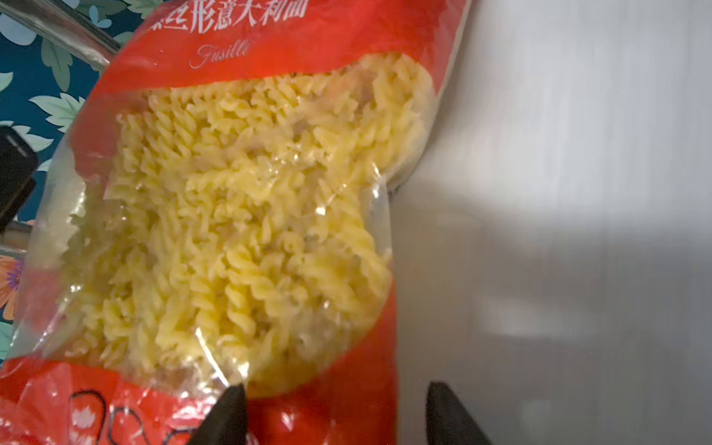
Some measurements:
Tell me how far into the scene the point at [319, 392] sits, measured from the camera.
8.8 cm
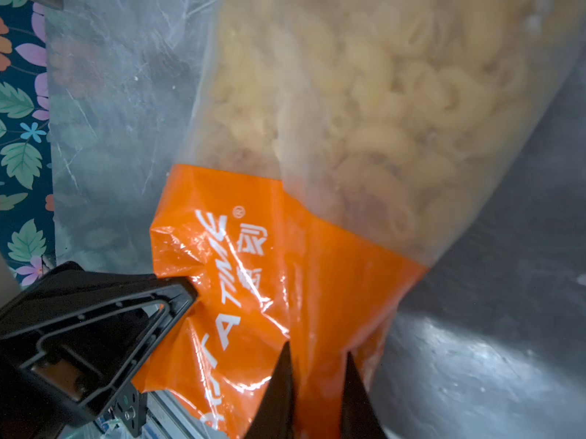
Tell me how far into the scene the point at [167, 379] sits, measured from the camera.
14.9 cm
